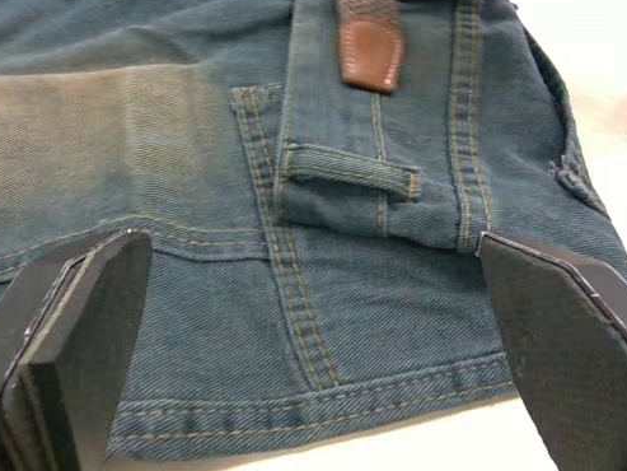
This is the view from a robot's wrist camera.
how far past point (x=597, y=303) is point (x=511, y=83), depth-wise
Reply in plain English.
With point (x=597, y=303) set to zero depth, point (x=511, y=83) sits at 0.178 meters.
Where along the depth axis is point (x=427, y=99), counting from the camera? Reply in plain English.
The distance between the lens and point (x=427, y=99) is 0.244 meters.
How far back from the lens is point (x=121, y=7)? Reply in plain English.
Point (x=121, y=7) appears at a camera distance of 0.270 meters.
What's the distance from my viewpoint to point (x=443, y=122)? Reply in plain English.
The image puts point (x=443, y=122) at a depth of 0.239 meters.
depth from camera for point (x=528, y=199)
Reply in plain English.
The distance between the lens and point (x=528, y=199) is 0.224 meters.
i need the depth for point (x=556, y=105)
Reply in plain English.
From where the picture was taken, point (x=556, y=105) is about 0.254 meters away.
